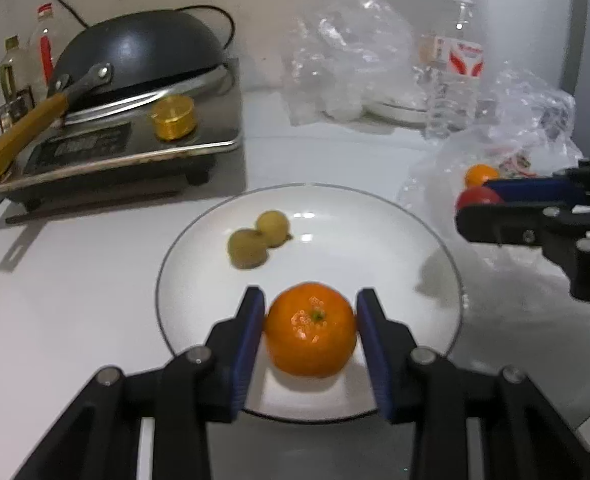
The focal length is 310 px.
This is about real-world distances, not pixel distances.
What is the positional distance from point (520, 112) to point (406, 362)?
0.38m

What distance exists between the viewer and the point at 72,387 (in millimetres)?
137

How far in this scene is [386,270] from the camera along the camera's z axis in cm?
20.4

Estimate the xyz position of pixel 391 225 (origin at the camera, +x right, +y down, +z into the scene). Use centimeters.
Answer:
(7.0, -1.0, 21.6)

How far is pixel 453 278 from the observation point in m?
0.17

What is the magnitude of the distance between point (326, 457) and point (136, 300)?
157 mm

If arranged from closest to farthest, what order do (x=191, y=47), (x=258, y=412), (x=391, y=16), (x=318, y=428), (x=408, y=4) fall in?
(x=258, y=412)
(x=318, y=428)
(x=391, y=16)
(x=191, y=47)
(x=408, y=4)

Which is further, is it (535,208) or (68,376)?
(68,376)

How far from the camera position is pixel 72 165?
219 millimetres

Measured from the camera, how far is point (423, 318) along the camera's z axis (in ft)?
0.54

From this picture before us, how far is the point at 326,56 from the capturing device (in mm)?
352

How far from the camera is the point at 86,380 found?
0.14 m

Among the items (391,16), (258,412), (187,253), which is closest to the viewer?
(258,412)

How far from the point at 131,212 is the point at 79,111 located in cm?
13.9

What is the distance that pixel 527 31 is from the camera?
1.733 feet

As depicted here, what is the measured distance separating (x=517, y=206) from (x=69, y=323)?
0.27m

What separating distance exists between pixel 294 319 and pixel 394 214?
136mm

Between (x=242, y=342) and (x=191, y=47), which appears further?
(x=191, y=47)

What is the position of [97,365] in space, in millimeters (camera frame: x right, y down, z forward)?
(-122, 79, 152)

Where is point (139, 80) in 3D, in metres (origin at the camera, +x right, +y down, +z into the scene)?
(-0.188, -0.185, 0.301)

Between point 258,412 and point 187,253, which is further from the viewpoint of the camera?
point 187,253

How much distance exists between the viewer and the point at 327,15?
0.33 m

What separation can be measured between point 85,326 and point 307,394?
0.508 ft
